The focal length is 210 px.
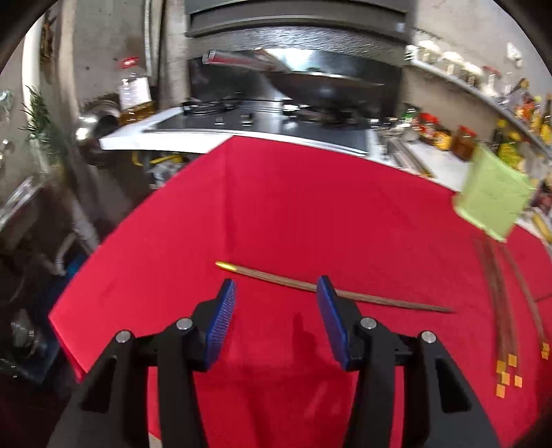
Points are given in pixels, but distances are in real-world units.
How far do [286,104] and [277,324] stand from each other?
58.1cm

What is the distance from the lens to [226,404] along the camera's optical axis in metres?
0.11

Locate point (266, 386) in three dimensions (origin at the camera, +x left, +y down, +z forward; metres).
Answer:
(0.007, 0.115, 0.119)

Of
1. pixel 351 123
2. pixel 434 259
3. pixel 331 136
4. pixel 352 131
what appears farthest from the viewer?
pixel 351 123

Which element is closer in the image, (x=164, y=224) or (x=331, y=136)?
(x=164, y=224)

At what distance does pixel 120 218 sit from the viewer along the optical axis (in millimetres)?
963

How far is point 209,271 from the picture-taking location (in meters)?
0.19

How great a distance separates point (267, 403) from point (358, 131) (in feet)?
2.01

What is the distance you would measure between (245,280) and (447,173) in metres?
0.58

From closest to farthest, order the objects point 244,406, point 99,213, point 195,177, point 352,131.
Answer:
point 244,406 < point 195,177 < point 352,131 < point 99,213

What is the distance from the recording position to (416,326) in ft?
0.49

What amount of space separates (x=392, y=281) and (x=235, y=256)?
162mm

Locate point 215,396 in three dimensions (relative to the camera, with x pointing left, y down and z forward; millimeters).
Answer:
(43, 122, 110)

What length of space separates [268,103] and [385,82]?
46.2 centimetres

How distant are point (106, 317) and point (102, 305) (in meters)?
0.02

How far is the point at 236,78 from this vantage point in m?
0.76

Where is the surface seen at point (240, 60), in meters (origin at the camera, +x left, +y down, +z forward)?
(0.071, -0.337, 0.338)

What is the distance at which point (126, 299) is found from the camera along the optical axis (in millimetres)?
160

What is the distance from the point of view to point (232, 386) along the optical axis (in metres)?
0.12

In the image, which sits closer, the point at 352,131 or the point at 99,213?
the point at 352,131

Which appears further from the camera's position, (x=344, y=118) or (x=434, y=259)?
(x=344, y=118)

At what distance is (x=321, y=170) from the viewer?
34.2 centimetres

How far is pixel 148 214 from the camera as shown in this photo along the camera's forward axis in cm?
25.2
